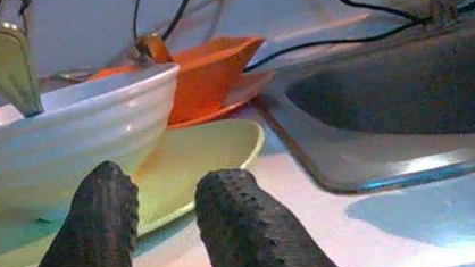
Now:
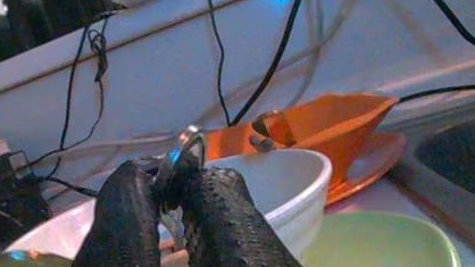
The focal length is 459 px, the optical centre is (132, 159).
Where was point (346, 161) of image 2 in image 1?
[221, 86]
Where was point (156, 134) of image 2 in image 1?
[76, 70]
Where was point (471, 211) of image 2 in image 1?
[297, 122]
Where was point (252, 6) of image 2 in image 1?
out of view
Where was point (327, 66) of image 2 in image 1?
[230, 15]
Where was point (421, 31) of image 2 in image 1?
out of view
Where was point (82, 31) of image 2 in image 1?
out of view
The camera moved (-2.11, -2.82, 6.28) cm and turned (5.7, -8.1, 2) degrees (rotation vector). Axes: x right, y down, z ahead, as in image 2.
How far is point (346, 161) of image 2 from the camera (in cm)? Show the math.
Match in image 1: (221, 86)
Lens distortion: small
Corrected for the turn = (221, 86) rotated by (-5.7, 8.1, -2) degrees = (287, 126)
Disparity in x = 287 - 346 = -59 px
Pixels from centre = 287 - 132 = 155 px
Depth = (focal length * move right - pixels from centre * move ahead) / disparity = (459 * (-2.11) - 155 * 6.28) / (-59) = (-968.49 - 973.4) / (-59) = -1941.89 / (-59) = 32.9 cm
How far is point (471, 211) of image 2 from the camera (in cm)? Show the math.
Match in image 1: (297, 122)
Lens distortion: small
Corrected for the turn = (297, 122) rotated by (-5.7, 8.1, -2) degrees = (373, 160)
Disparity in x = 373 - 471 = -98 px
Pixels from centre = 373 - 132 = 241 px
Depth = (focal length * move right - pixels from centre * move ahead) / disparity = (459 * (-2.11) - 241 * 6.28) / (-98) = (-968.49 - 1513.48) / (-98) = -2481.97 / (-98) = 25.3 cm
